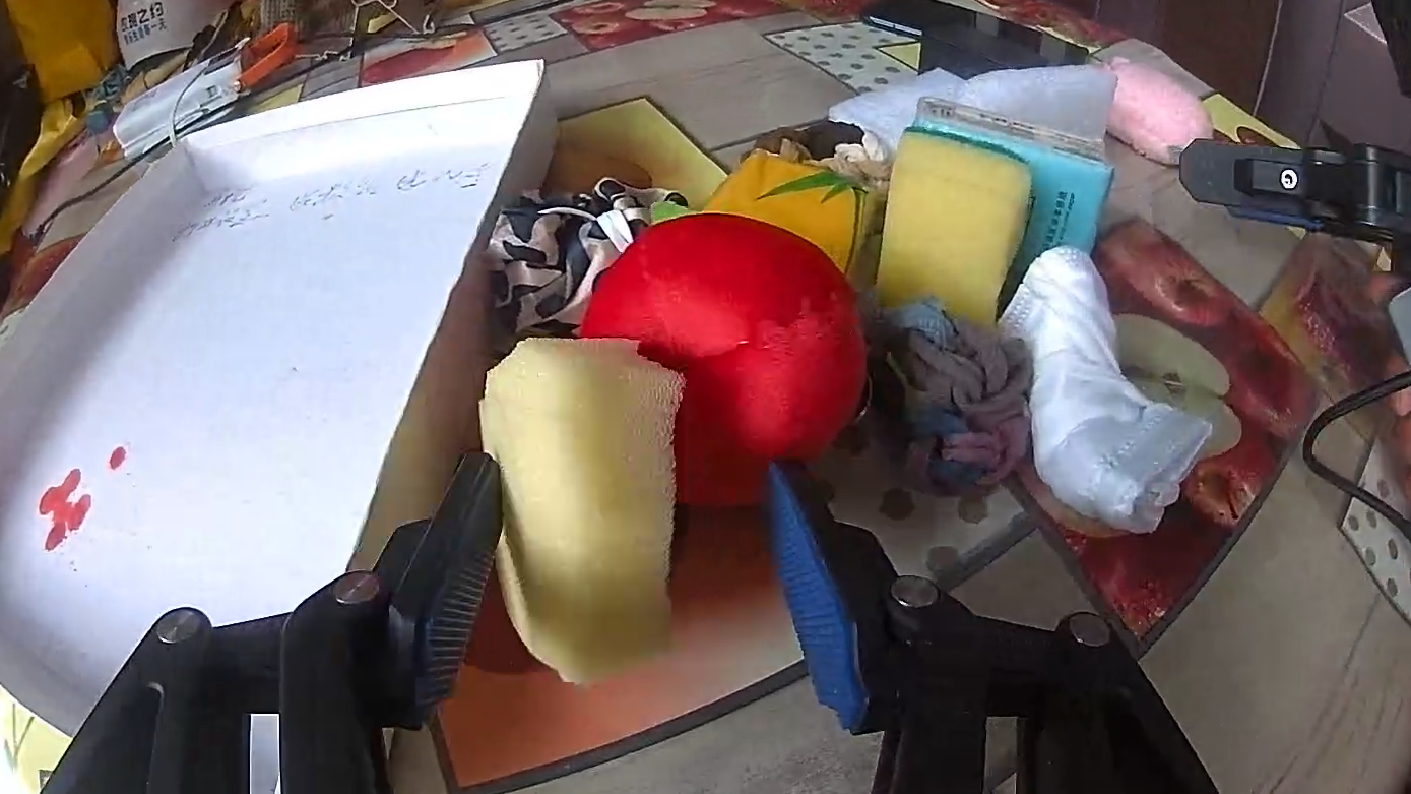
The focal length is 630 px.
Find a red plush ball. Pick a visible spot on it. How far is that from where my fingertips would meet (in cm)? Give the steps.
Where the fingertips would meet: pixel (629, 487), depth ≈ 13.1 cm
Red plush ball: pixel (734, 332), depth ≈ 11.2 cm
Forward = object depth - fingertip depth = 11.2 - 13.1 = -1.9 cm
Right of the fingertips ≈ 1.9 cm
Down from the fingertips ≈ -3.3 cm
Total distance = sqrt(forward^2 + right^2 + down^2) = sqrt((-1.9)^2 + 1.9^2 + (-3.3)^2) = 4.3 cm
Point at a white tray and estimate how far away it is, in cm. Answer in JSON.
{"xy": [163, 358], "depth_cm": 21.7}
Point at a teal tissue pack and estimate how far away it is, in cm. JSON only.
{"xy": [1060, 195], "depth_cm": 16.9}
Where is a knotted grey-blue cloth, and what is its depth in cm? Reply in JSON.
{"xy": [955, 393], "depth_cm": 13.3}
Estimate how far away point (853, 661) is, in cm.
6.6
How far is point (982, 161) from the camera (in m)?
0.155
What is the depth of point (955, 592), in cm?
12.7
